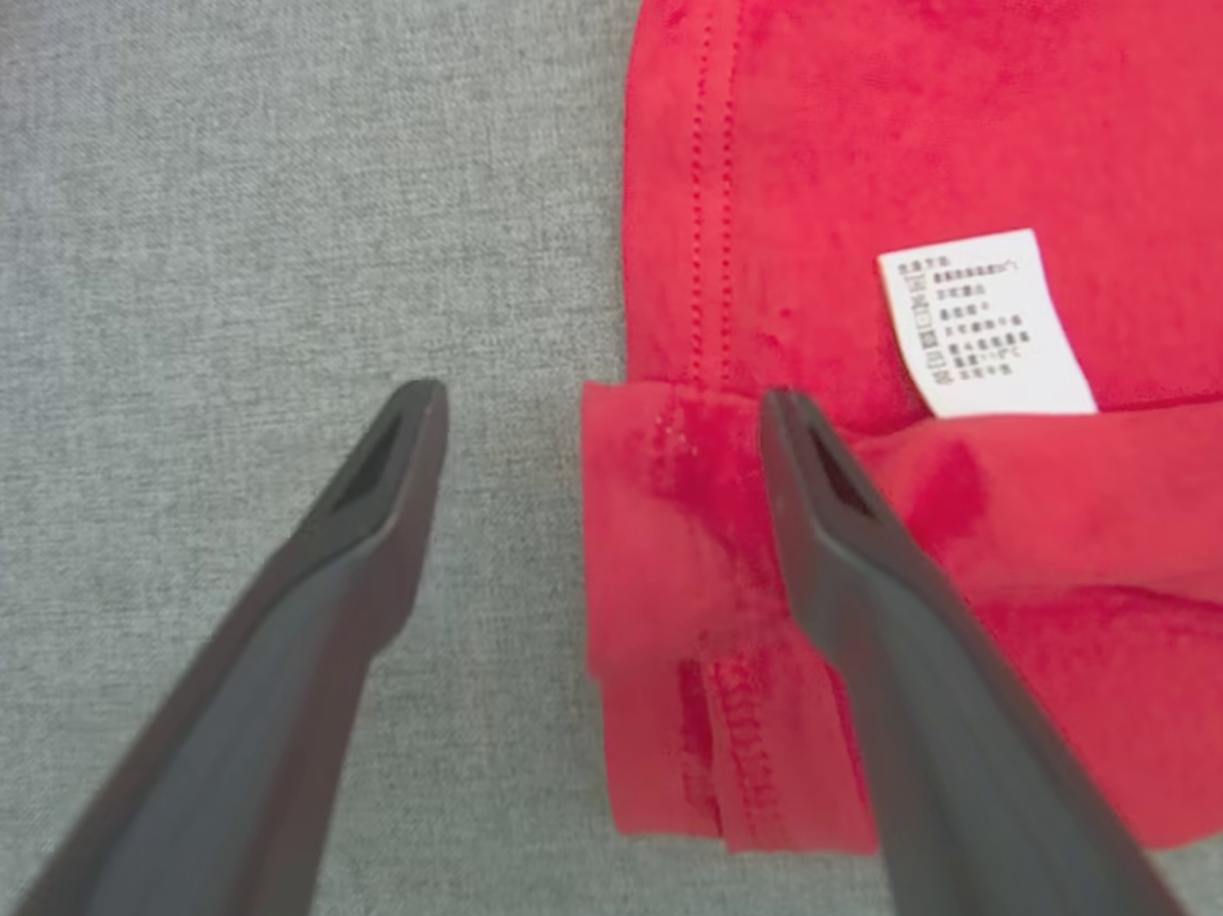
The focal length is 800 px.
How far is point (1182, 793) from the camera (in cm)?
11.4
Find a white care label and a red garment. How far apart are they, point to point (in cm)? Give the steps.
White care label: at (976, 321), depth ≈ 12.6 cm
Red garment: at (1107, 27), depth ≈ 12.9 cm
Difference in the image plane ≈ 5.4 cm
Depth difference = 12.9 − 12.6 = 0.3 cm
Total distance = √(difference in the image plane² + depth difference²) = √(5.4² + 0.3²) = 5.4 cm
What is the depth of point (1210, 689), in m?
0.116
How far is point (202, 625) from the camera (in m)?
0.140
